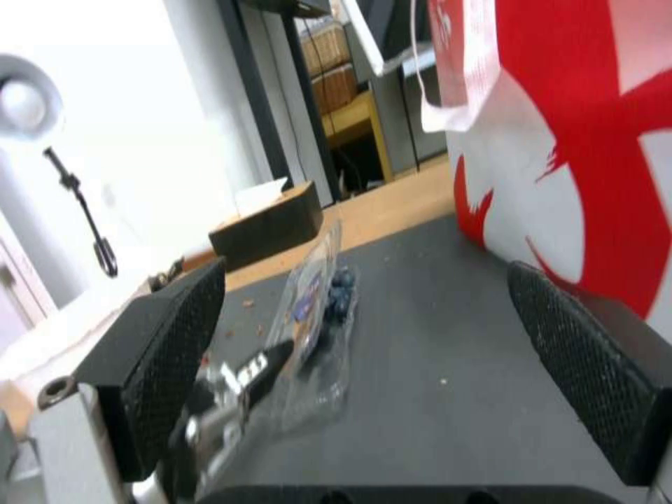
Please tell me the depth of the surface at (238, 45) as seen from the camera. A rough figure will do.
Roughly 91 cm.

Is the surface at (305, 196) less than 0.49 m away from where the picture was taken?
nope

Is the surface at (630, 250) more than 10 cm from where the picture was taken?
yep

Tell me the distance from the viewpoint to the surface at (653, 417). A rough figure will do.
Around 7 cm.

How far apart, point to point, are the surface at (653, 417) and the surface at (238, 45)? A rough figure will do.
About 101 cm, straight-line.

